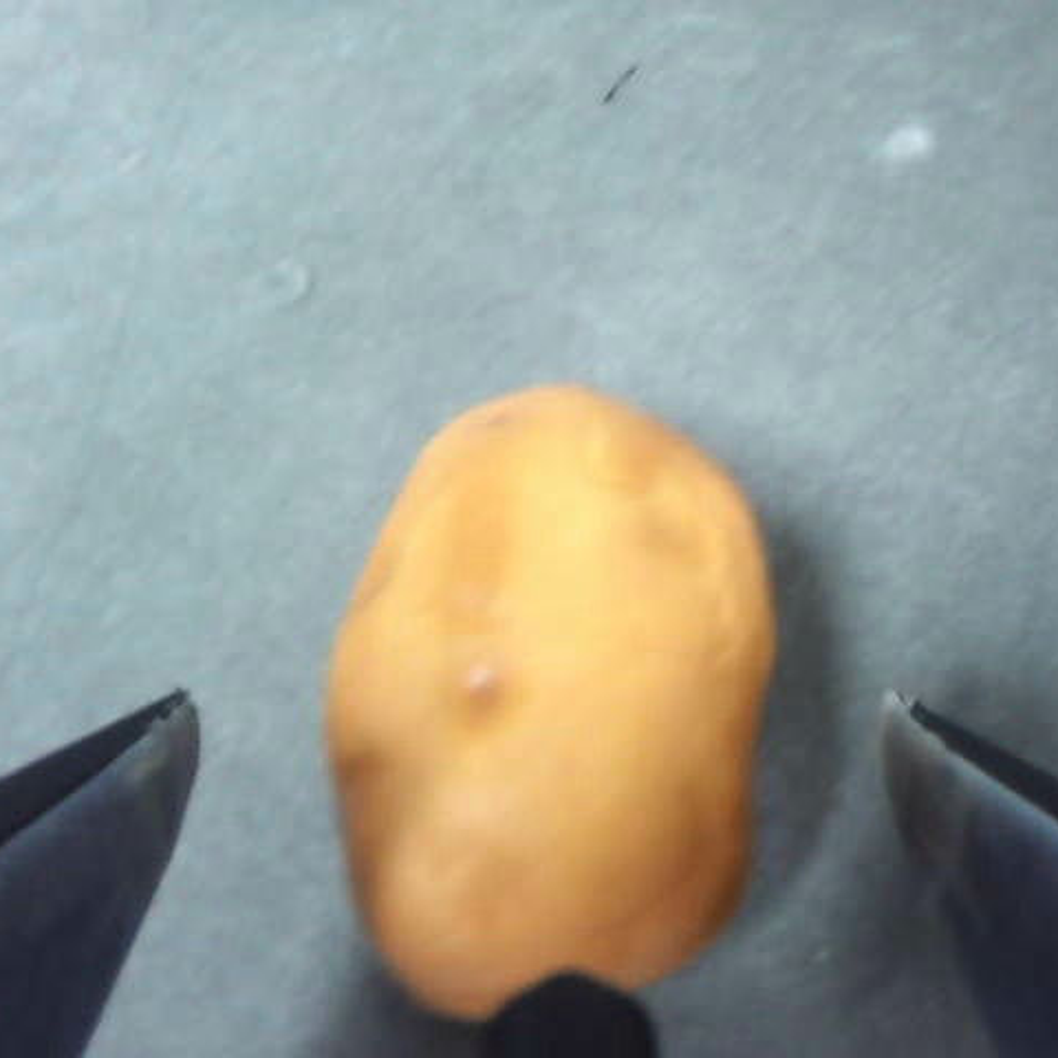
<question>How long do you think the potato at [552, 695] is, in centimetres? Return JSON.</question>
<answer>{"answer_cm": 8.8}</answer>
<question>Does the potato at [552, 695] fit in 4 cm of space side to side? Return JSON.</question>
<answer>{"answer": false}</answer>
